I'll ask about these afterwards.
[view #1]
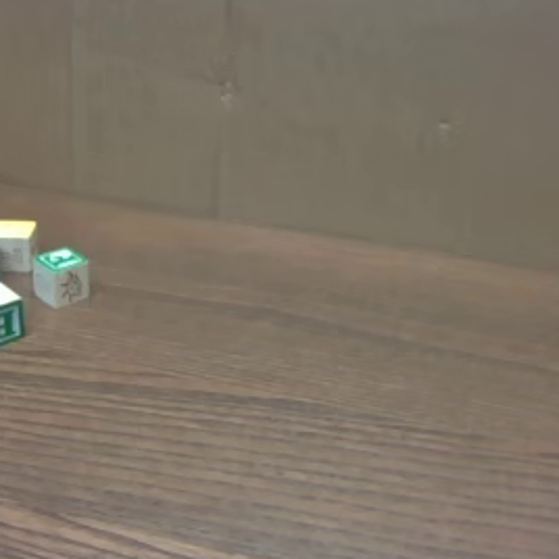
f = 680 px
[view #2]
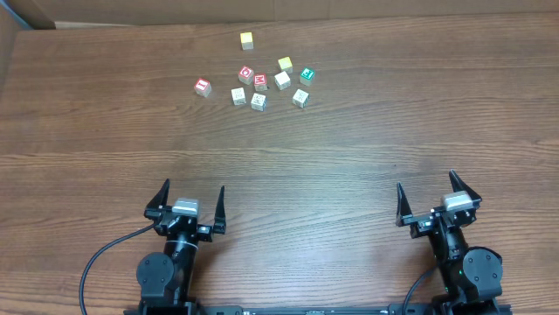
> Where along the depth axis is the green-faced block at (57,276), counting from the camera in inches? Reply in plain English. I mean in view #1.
Measured from the camera, the green-faced block at (57,276) is 18.5in away.
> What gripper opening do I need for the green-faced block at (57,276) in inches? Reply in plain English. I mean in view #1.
Measured across, the green-faced block at (57,276) comes to 1.5in.
